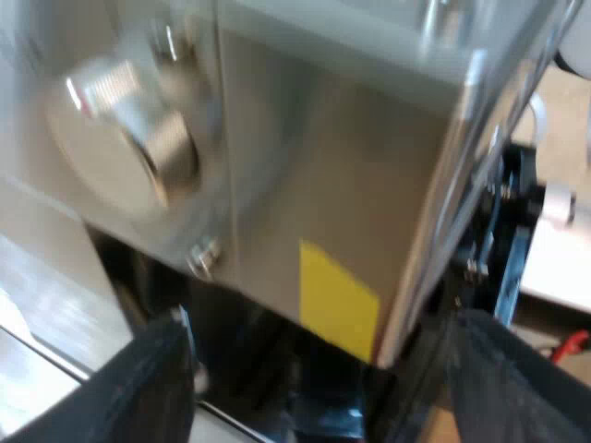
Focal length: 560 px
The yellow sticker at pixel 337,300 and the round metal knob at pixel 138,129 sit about 0.07 m from each other.
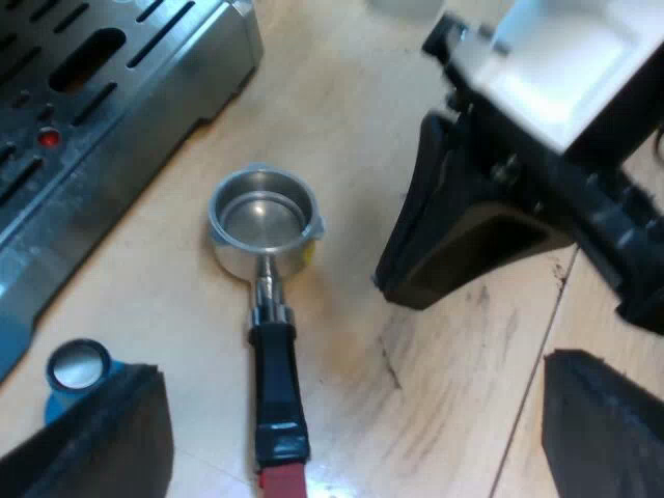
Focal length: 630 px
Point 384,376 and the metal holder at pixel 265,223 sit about 0.11 m from each other.
